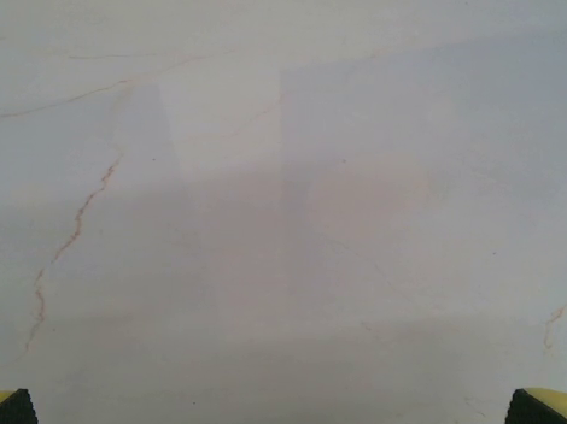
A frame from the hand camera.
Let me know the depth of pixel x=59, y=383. 0.154 m
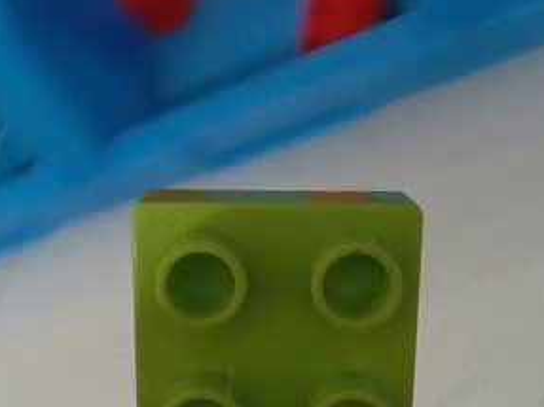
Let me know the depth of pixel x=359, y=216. 0.082 m
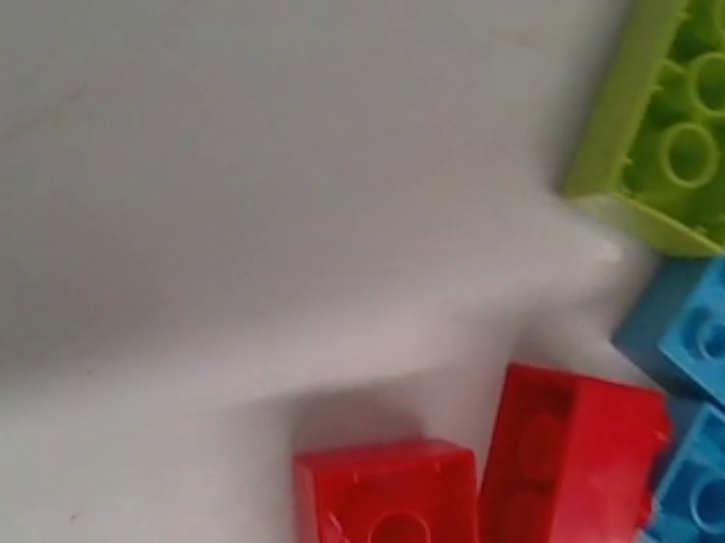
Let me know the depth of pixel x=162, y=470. 0.173 m
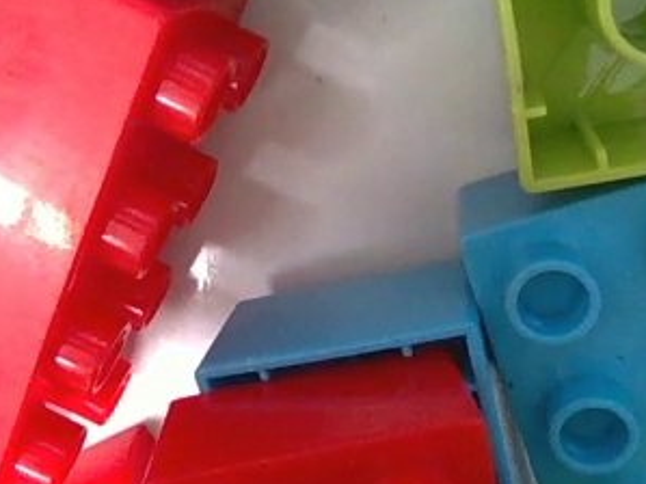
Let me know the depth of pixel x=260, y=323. 0.104 m
